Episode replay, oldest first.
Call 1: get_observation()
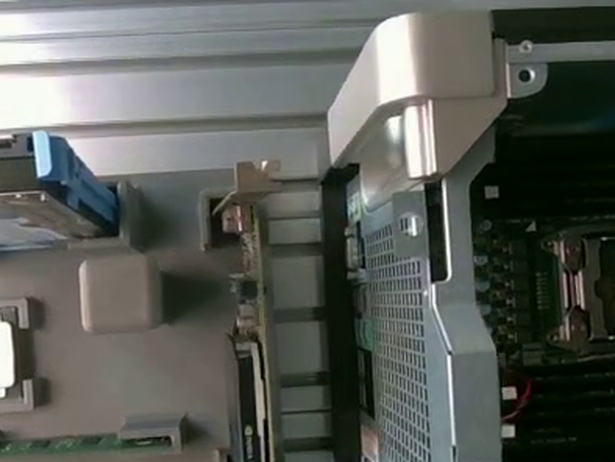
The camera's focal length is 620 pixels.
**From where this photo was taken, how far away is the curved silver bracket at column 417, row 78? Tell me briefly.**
Somewhere near 22.5 centimetres.

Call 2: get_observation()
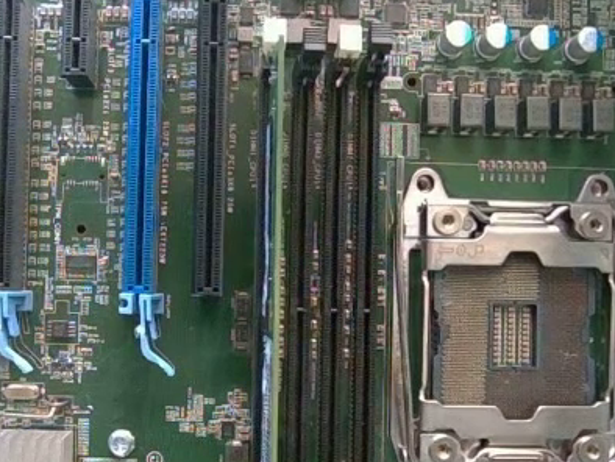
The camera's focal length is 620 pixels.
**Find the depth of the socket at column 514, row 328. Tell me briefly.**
19.7 centimetres.

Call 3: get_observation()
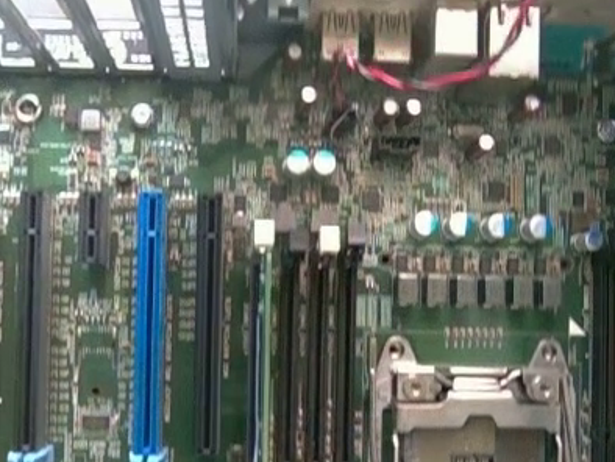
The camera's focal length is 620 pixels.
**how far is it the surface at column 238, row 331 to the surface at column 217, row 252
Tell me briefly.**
About 2.9 centimetres, straight-line.

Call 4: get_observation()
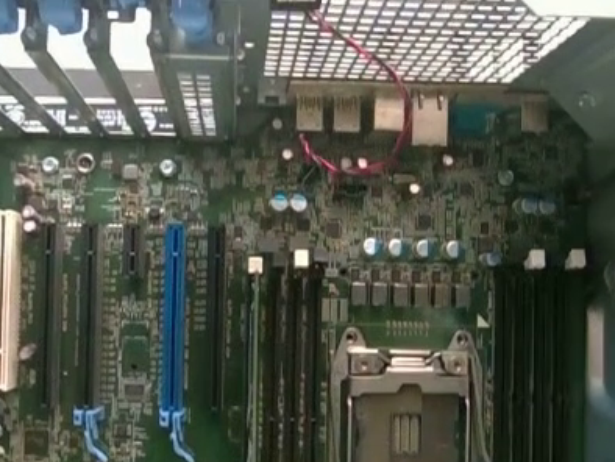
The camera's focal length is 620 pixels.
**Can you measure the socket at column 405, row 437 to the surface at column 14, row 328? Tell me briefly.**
19.9 centimetres

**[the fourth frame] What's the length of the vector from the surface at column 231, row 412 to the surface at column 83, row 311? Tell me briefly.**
It comes to 8.9 centimetres.

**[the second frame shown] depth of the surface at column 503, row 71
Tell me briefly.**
About 20.8 centimetres from the camera.

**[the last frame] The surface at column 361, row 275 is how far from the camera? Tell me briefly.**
Estimated at 31.2 centimetres.

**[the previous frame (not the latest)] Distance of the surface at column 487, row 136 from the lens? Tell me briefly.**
About 22.5 centimetres.

